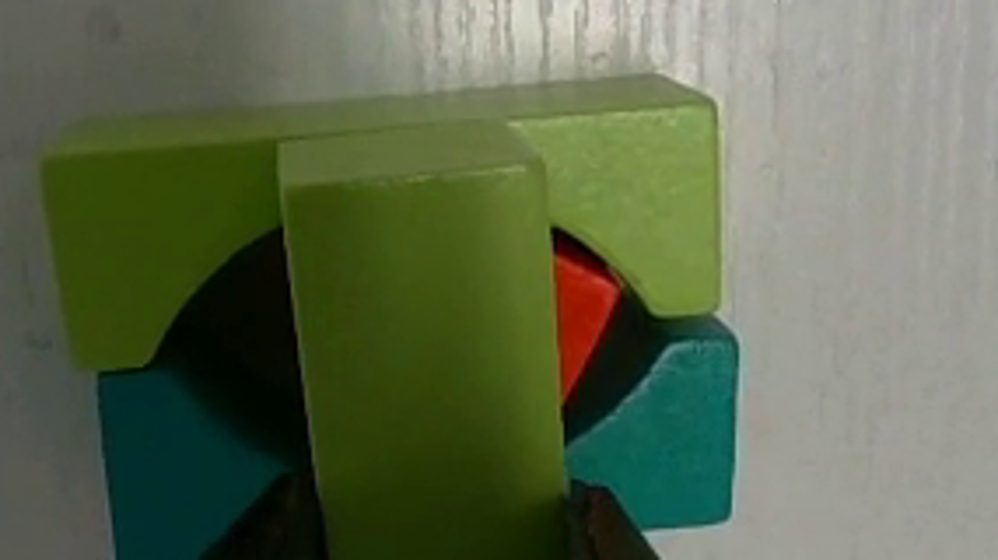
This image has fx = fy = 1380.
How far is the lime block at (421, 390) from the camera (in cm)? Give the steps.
Actual size ≈ 2.5 cm
Opposite edges: (308, 403), (562, 374)
Size in pixels = sqrt((562 - 308)^2 + (403 - 374)^2) = 256 px
Distance from the camera = focal length * actual size / size in pixels = 1380 * 2.5 / 256 = 13.5 cm
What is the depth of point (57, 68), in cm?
16.6
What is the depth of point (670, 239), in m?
0.159
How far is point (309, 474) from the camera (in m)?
0.147
